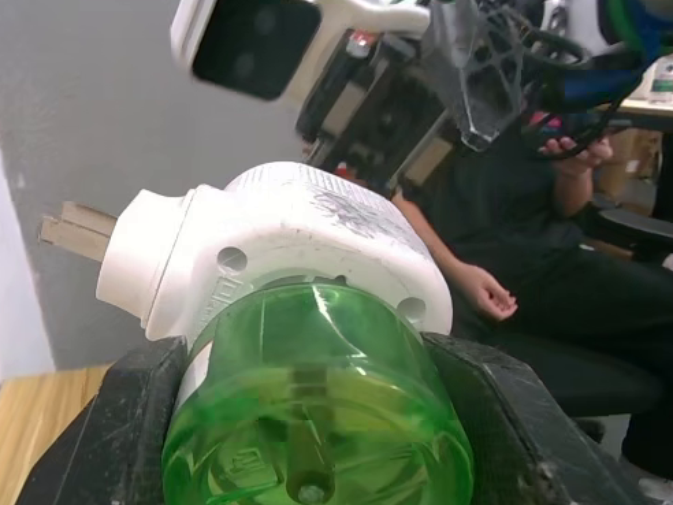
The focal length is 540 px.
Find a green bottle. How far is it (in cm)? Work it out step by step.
Location: (318, 457)
Edge pixels: (168, 437), (465, 437)
Apparent span = 465 − 168 = 297 px
Real span ≈ 3.9 cm
Depth = focal length × real span ÷ apparent span = 540 × 3.9 ÷ 297 = 7.1 cm
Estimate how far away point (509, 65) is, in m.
0.13
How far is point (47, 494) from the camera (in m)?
0.06
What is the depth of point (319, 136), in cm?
20.8
